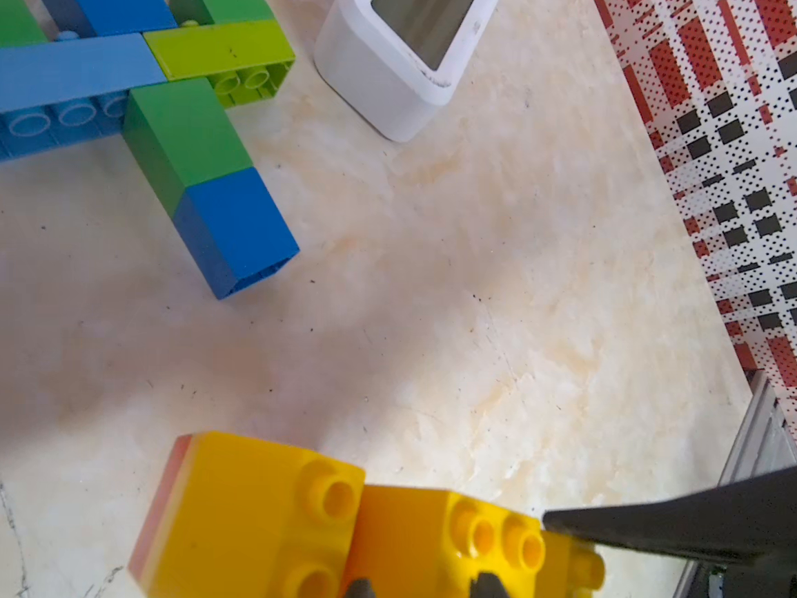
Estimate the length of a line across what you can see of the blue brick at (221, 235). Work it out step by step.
Real size ≈ 4.1 cm
Edge pixels: (191, 253), (275, 206)
Size in pixels = √((275 − 191)² + (253 − 206)²) = 96 px
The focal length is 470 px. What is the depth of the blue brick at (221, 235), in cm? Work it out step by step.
Depth = focal length × real size / size in pixels = 470 × 4.1 / 96 = 20.1 cm
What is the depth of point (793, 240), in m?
0.516
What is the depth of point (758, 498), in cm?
11.1
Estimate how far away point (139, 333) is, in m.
0.191
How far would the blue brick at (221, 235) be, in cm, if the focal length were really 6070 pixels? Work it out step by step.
Depth = focal length × real size / size in pixels = 6070 × 4.1 / 96 = 259.2 cm
